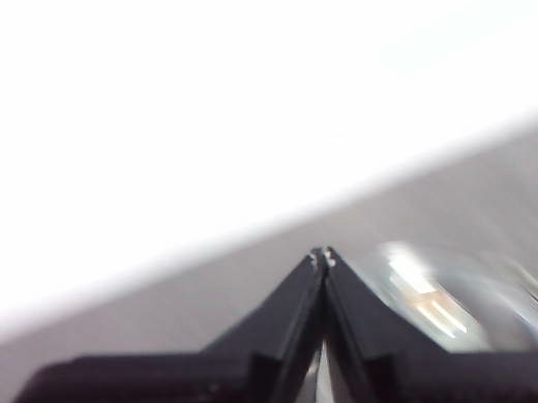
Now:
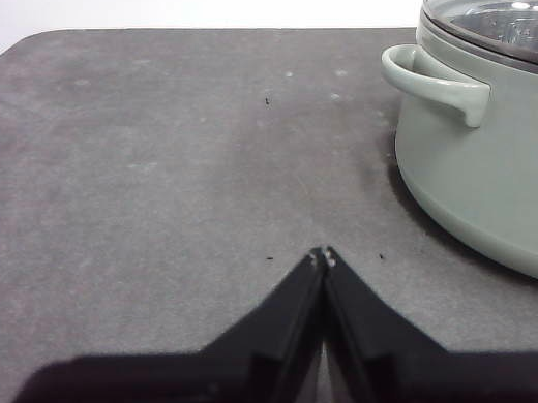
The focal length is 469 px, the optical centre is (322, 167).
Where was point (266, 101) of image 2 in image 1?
hidden
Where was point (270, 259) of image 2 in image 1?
out of view
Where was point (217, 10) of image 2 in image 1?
[112, 255]
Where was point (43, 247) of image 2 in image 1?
out of view
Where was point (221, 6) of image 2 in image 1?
[115, 251]
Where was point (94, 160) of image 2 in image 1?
out of view
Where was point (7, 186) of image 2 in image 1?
out of view
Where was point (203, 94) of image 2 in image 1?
hidden
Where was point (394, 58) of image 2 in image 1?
out of view
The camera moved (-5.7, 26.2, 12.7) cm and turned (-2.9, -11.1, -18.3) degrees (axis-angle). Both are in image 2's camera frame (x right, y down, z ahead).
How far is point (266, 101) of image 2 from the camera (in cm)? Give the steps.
In image 1: hidden, so can't triangulate
Depth ≈ 51.3 cm
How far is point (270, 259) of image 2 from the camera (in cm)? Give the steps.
In image 1: out of view, so can't triangulate
Depth ≈ 30.5 cm
